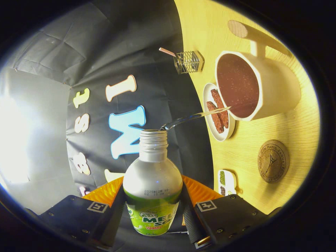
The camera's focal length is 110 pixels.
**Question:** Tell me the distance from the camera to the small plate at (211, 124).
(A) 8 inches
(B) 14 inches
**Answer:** (B) 14 inches

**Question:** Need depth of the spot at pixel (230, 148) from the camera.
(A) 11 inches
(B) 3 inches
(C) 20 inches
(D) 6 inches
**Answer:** (A) 11 inches

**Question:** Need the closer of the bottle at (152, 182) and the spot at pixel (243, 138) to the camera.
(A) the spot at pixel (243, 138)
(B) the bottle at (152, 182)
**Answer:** (B) the bottle at (152, 182)

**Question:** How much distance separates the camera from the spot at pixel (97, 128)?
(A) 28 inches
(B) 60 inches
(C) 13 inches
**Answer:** (A) 28 inches

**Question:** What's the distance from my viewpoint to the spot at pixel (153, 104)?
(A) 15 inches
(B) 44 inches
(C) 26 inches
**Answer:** (C) 26 inches

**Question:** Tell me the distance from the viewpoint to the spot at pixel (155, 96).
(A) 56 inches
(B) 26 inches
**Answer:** (B) 26 inches

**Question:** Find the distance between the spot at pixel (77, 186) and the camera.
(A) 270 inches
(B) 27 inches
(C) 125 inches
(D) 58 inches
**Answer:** (B) 27 inches

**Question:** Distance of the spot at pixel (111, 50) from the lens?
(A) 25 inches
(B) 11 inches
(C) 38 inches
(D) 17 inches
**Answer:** (A) 25 inches

